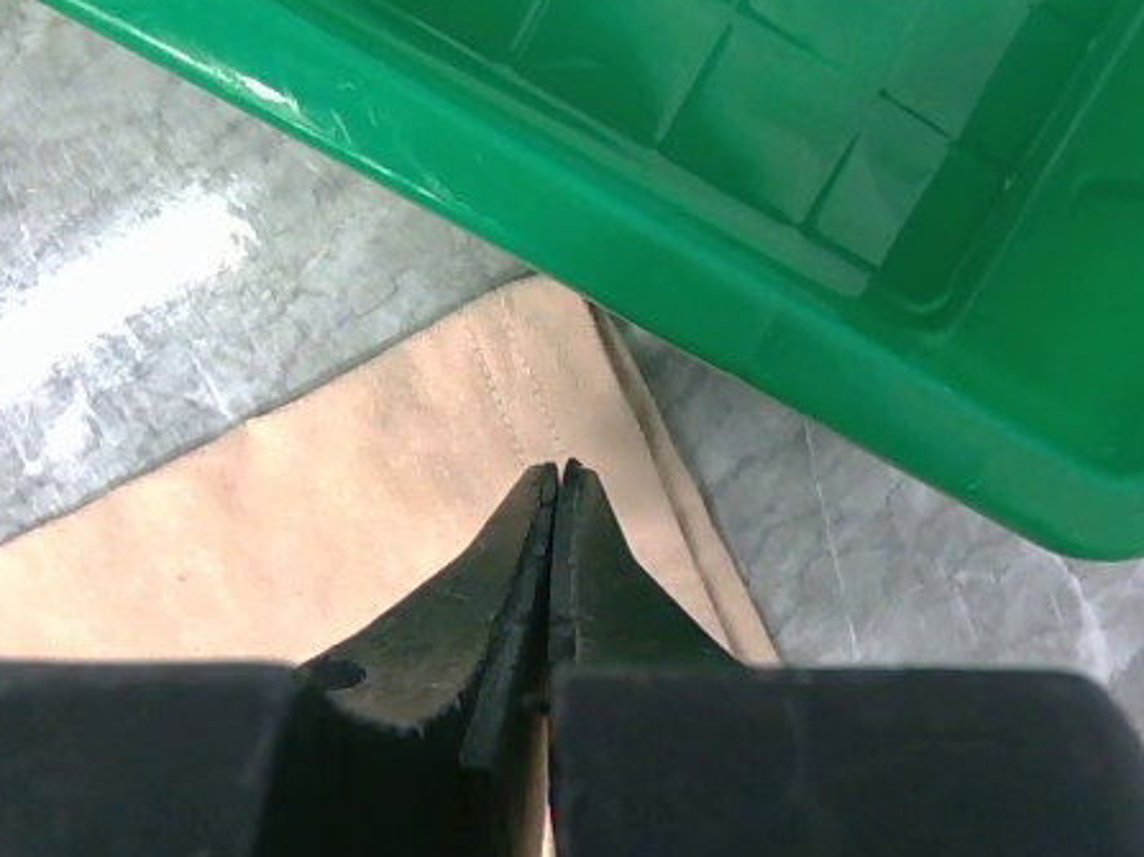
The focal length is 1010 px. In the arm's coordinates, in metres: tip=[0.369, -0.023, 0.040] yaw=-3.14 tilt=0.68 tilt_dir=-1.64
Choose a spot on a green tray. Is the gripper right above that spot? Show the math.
Green tray: at (948, 90)
Spot straight below the gripper: (558, 440)
Error right in the image ≈ 0.066 m
Error up in the image ≈ 0.060 m
Image right, in the arm's axes = (cos(yaw), sin(yaw)) = (cos(-3.14), sin(-3.14)) = (-1.000, -0.002)
Image up, in the arm's axes = (-sin(yaw), cos(yaw)) = (0.002, -1.000)
Move = error right · image right + error up · image up = 0.066 · (-1.000, -0.002) + 0.060 · (0.002, -1.000) = (-0.066, -0.060) m
Target = tip + move = (0.369, -0.023) + (-0.066, -0.060) = (0.303, -0.083) m
Length of the move = √((-0.066)² + (-0.060)²) = 0.089 m
Lined up (within 0.02 m)? 0.089 ≥ 0.02, so no
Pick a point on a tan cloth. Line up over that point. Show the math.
Tan cloth: at (254, 551)
Spot straight below the gripper: (558, 440)
Error right in the image ≈ -0.054 m
Error up in the image ≈ -0.019 m
Image right, in the arm's axes = (cos(yaw), sin(yaw)) = (cos(-3.14), sin(-3.14)) = (-1.000, -0.002)
Image up, in the arm's axes = (-sin(yaw), cos(yaw)) = (0.002, -1.000)
Move = error right · image right + error up · image up = -0.054 · (-1.000, -0.002) + (-0.019) · (0.002, -1.000) = (0.054, 0.019) m
Target = tip + move = (0.369, -0.023) + (0.054, 0.019) = (0.423, -0.004) m
Length of the move = √(0.054² + 0.019²) = 0.057 m
Lined up to begin with (within 0.02 m)? 0.057 ≥ 0.02, so no
